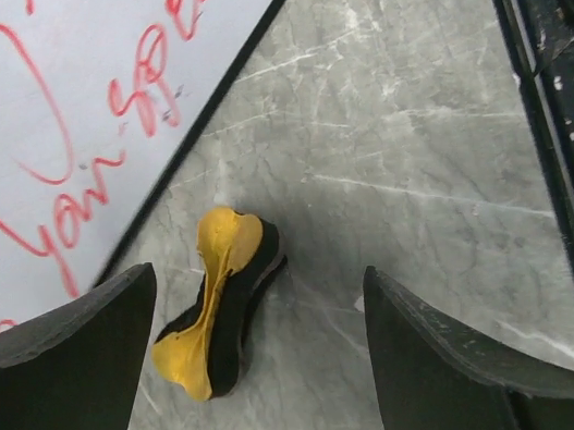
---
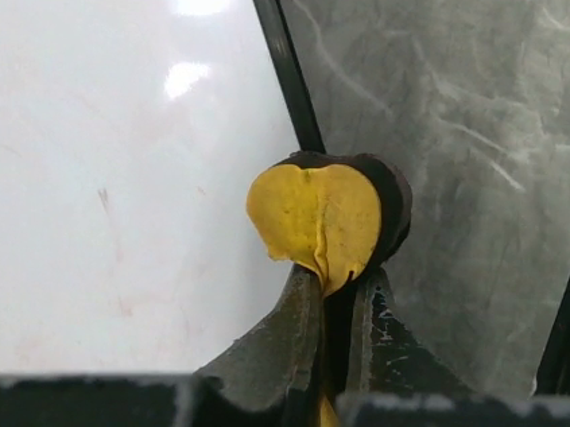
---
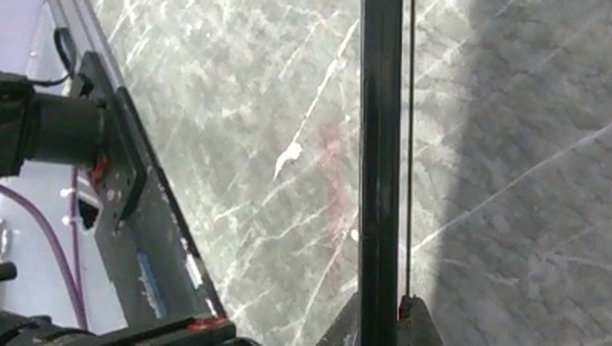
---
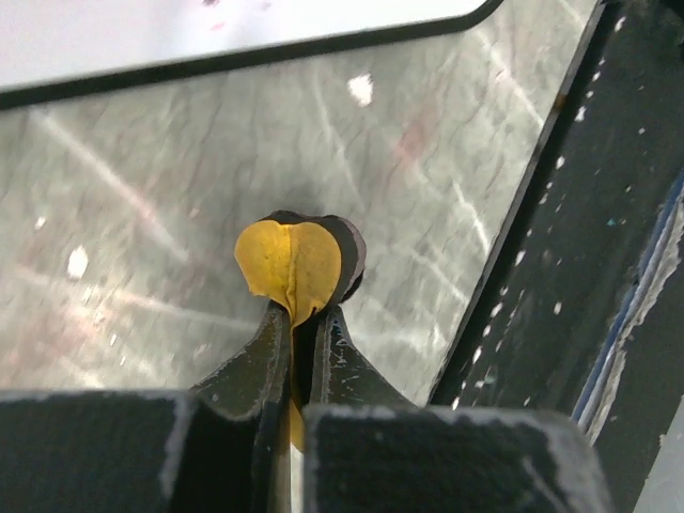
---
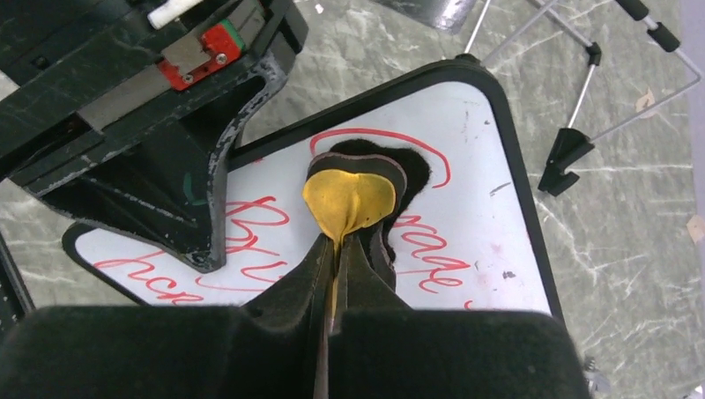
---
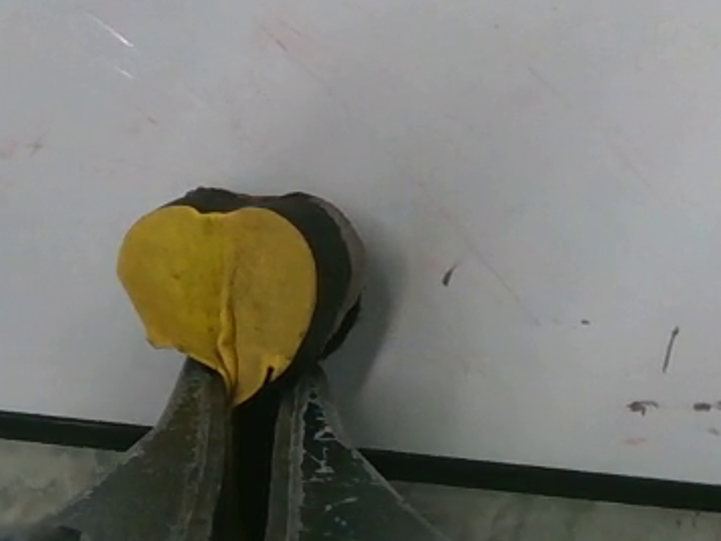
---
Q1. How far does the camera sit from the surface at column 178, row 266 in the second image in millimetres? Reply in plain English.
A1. Seen from the camera, the surface at column 178, row 266 in the second image lies at a depth of 160 mm.

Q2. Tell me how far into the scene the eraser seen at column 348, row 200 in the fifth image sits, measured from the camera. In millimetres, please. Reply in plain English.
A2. Seen from the camera, the eraser seen at column 348, row 200 in the fifth image lies at a depth of 134 mm.

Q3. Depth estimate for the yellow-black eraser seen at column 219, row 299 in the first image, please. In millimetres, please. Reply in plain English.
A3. Measured from the camera, the yellow-black eraser seen at column 219, row 299 in the first image is 177 mm away.

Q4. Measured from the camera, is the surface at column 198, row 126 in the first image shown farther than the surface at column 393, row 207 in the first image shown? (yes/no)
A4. Yes

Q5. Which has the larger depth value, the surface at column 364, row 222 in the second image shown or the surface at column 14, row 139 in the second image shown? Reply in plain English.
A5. Given the surface at column 364, row 222 in the second image shown and the surface at column 14, row 139 in the second image shown, the farther one from the lens is the surface at column 14, row 139 in the second image shown.

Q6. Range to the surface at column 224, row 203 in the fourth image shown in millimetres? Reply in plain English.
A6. Looking through the camera, the surface at column 224, row 203 in the fourth image shown is about 148 mm away.

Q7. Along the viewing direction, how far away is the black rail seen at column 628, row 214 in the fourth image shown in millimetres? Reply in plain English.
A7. As far as I can tell, the black rail seen at column 628, row 214 in the fourth image shown is 196 mm from the camera.

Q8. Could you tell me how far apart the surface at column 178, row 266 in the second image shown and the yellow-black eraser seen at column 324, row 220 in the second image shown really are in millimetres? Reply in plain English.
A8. A straight line from the surface at column 178, row 266 in the second image shown to the yellow-black eraser seen at column 324, row 220 in the second image shown would be 49 mm long.

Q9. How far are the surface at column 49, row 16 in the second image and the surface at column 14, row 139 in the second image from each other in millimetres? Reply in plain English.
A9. A straight line from the surface at column 49, row 16 in the second image to the surface at column 14, row 139 in the second image would be 32 mm long.

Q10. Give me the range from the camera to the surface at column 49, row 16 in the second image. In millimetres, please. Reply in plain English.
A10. Measured from the camera, the surface at column 49, row 16 in the second image is 149 mm away.

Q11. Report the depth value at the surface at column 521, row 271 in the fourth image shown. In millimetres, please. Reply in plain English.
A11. The distance from the camera to the surface at column 521, row 271 in the fourth image shown comes out to 185 mm.

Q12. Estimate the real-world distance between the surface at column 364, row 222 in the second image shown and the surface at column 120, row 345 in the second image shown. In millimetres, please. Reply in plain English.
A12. The distance of the surface at column 364, row 222 in the second image shown from the surface at column 120, row 345 in the second image shown is about 80 mm.

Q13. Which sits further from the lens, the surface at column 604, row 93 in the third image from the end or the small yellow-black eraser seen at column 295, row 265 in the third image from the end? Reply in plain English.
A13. Of the small yellow-black eraser seen at column 295, row 265 in the third image from the end and the surface at column 604, row 93 in the third image from the end, the one with the larger depth is the surface at column 604, row 93 in the third image from the end.

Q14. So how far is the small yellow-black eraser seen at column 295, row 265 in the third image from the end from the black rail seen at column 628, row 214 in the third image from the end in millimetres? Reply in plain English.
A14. The Euclidean distance from the small yellow-black eraser seen at column 295, row 265 in the third image from the end to the black rail seen at column 628, row 214 in the third image from the end measures 153 mm.

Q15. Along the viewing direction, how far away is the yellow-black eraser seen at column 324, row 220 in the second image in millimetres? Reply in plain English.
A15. The distance between the lens and the yellow-black eraser seen at column 324, row 220 in the second image is 129 mm.

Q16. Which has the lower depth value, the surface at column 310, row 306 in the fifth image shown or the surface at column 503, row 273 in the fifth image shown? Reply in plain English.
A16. In the comparison between the surface at column 310, row 306 in the fifth image shown and the surface at column 503, row 273 in the fifth image shown, the closer to the camera is the surface at column 310, row 306 in the fifth image shown.

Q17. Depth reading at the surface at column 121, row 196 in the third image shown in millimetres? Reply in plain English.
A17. From the lens, the surface at column 121, row 196 in the third image shown is about 607 mm away.

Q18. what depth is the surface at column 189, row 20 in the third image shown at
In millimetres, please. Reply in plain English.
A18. The distance from the camera to the surface at column 189, row 20 in the third image shown comes out to 550 mm.

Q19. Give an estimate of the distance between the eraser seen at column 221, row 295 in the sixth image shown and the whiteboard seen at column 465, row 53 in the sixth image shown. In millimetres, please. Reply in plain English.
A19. A straight line from the eraser seen at column 221, row 295 in the sixth image shown to the whiteboard seen at column 465, row 53 in the sixth image shown would be 60 mm long.

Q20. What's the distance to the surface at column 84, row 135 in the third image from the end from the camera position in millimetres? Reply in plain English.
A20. Measured from the camera, the surface at column 84, row 135 in the third image from the end is 133 mm away.

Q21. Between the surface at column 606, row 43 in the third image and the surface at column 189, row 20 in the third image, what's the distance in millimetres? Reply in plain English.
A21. The distance separating the surface at column 606, row 43 in the third image and the surface at column 189, row 20 in the third image is roughly 373 mm.

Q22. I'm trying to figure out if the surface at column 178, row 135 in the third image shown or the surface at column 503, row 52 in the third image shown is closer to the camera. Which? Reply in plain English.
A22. Between the surface at column 178, row 135 in the third image shown and the surface at column 503, row 52 in the third image shown, the one that comes first in depth is the surface at column 503, row 52 in the third image shown.

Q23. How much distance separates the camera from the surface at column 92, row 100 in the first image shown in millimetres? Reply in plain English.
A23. Looking through the camera, the surface at column 92, row 100 in the first image shown is about 185 mm away.

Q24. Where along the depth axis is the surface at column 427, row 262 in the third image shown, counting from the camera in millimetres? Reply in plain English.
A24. The range from the camera to the surface at column 427, row 262 in the third image shown is 311 mm.

